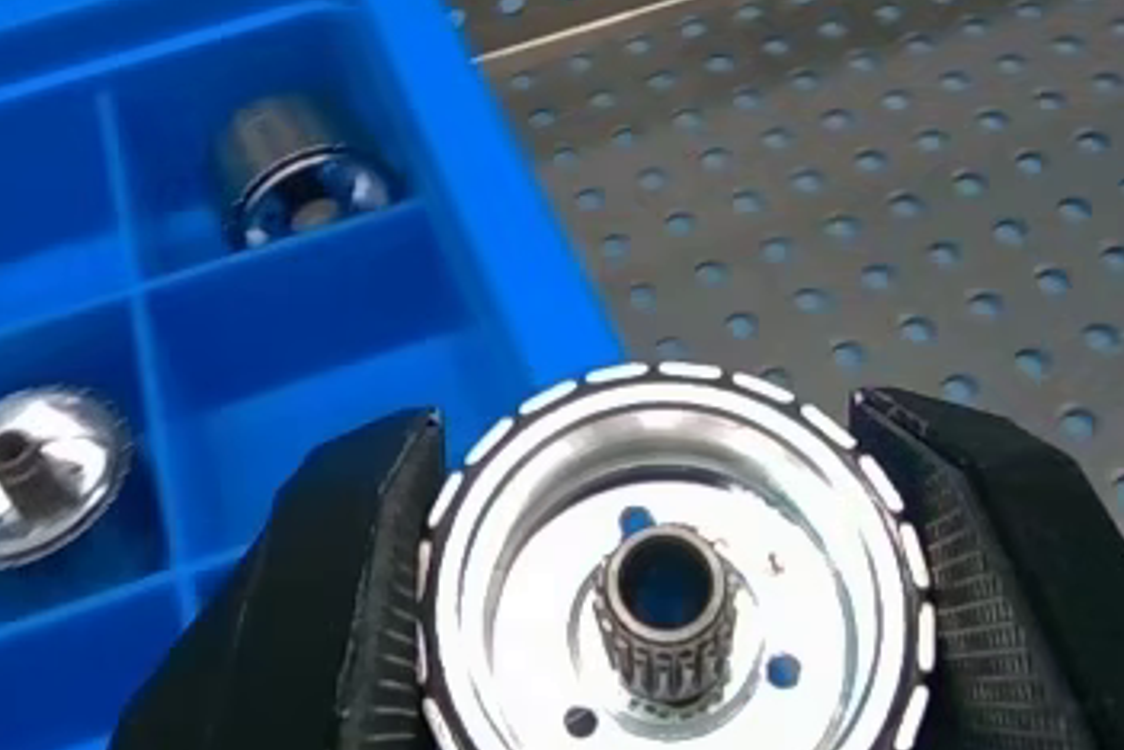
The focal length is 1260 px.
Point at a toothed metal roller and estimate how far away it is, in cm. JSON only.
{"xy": [680, 616], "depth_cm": 8.4}
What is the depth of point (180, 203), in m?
0.266
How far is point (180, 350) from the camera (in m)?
0.219
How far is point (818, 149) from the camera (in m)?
0.294
